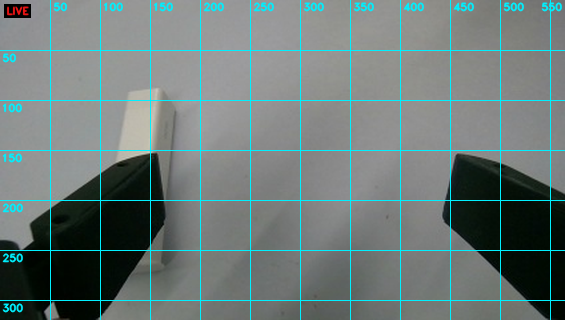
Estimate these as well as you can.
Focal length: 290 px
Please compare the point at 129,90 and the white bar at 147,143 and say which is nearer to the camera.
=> The white bar at 147,143
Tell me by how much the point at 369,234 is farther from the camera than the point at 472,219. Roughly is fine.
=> 6 cm
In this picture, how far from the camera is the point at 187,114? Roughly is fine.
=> 17 cm
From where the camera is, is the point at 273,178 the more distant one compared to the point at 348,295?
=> Yes
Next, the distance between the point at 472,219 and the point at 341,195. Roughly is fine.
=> 7 cm
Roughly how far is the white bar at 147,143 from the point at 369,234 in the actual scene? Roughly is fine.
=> 11 cm
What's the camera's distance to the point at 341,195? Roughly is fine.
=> 14 cm
